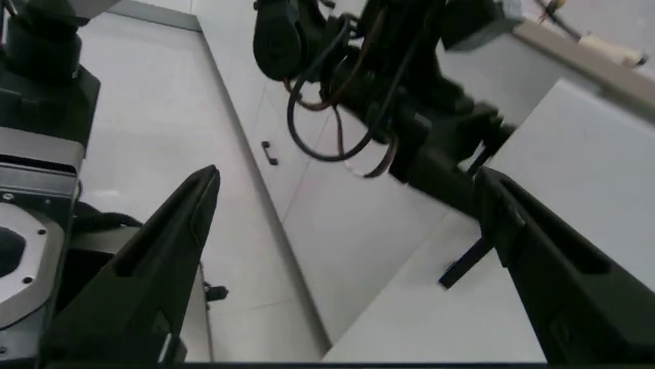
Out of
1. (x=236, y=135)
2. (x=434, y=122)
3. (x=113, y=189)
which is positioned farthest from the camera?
(x=236, y=135)

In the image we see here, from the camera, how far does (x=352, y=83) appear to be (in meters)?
0.273

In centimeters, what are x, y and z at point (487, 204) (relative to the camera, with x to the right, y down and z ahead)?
(5.4, 0.6, 10.9)

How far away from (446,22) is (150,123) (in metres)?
1.236

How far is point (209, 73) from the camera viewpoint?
1654mm

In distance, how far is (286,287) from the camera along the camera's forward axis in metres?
0.896

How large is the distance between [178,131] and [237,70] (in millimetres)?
322

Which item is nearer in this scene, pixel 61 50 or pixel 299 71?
pixel 299 71

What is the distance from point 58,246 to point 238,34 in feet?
3.548

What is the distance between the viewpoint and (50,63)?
0.492 m

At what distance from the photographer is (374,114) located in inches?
10.19

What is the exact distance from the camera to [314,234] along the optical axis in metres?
0.818

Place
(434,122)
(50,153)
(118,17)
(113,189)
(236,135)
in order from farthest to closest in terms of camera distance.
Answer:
(118,17)
(236,135)
(113,189)
(50,153)
(434,122)

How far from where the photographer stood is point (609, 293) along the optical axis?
6.7 cm

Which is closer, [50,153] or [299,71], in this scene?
[299,71]

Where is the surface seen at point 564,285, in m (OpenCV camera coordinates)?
(0.054, 0.023, 0.074)

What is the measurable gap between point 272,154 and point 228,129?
0.408 meters

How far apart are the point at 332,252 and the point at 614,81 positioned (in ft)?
1.859

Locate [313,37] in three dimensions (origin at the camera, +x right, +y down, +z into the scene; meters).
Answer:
(-0.007, -0.127, 0.287)

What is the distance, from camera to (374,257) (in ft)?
2.007

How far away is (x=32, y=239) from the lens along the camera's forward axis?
357 mm

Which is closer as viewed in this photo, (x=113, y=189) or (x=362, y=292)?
(x=362, y=292)

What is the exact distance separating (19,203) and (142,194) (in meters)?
0.615
